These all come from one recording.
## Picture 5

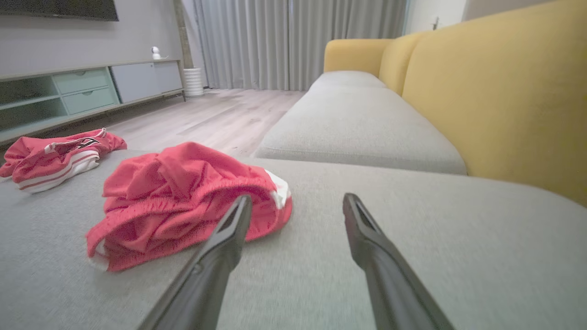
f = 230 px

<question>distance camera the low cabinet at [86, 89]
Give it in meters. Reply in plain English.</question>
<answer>From the viewpoint of this photo, the low cabinet at [86, 89] is 1.7 meters away.</answer>
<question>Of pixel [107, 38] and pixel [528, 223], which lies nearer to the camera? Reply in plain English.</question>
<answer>Between pixel [107, 38] and pixel [528, 223], the one that comes first in depth is pixel [528, 223].</answer>
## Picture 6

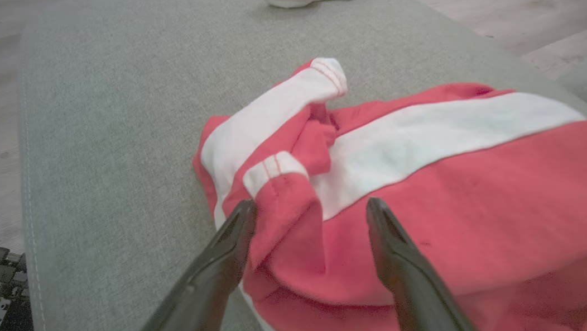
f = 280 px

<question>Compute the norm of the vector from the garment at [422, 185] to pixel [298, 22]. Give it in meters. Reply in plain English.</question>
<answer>The real-world distance between the garment at [422, 185] and pixel [298, 22] is approximately 0.2 meters.</answer>
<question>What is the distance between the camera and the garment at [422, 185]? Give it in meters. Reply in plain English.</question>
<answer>The depth of the garment at [422, 185] is 0.1 meters.</answer>
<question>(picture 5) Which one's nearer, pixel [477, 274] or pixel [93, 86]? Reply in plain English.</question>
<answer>Comparing how far pixel [477, 274] and pixel [93, 86] are from the camera, the nearer is pixel [477, 274].</answer>
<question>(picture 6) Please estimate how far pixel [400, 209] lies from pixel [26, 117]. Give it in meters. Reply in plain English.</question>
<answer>Going straight from pixel [400, 209] to pixel [26, 117] covers 0.3 meters.</answer>
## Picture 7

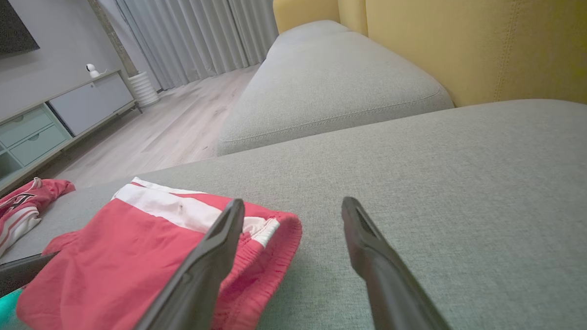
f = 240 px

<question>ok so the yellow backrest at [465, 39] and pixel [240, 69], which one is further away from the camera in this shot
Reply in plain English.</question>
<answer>Seen from the camera, of the yellow backrest at [465, 39] and pixel [240, 69] the further one is pixel [240, 69].</answer>
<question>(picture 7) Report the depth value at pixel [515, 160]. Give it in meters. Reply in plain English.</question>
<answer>As far as I can tell, pixel [515, 160] is 0.2 meters from the camera.</answer>
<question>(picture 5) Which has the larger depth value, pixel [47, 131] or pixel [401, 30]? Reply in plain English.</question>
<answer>For pixel [47, 131] versus pixel [401, 30], the deeper object is pixel [401, 30].</answer>
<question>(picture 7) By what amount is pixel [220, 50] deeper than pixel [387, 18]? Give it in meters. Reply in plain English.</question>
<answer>Taking pixel [387, 18] as the reference, pixel [220, 50] is farther away by 2.5 meters.</answer>
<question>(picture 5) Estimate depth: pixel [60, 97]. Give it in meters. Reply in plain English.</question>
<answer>From the lens, pixel [60, 97] is about 1.6 meters away.</answer>
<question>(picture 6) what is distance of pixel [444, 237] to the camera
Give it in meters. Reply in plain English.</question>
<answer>The distance from the camera to pixel [444, 237] is 0.1 meters.</answer>
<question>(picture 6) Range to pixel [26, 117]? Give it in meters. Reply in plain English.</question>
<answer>Pixel [26, 117] is at a depth of 0.2 meters.</answer>
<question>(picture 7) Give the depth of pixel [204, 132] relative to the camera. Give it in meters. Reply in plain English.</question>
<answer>In camera coordinates, pixel [204, 132] has a depth of 1.7 meters.</answer>
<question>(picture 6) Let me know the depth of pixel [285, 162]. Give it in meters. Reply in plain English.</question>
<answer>The camera is separated from pixel [285, 162] by 0.1 meters.</answer>
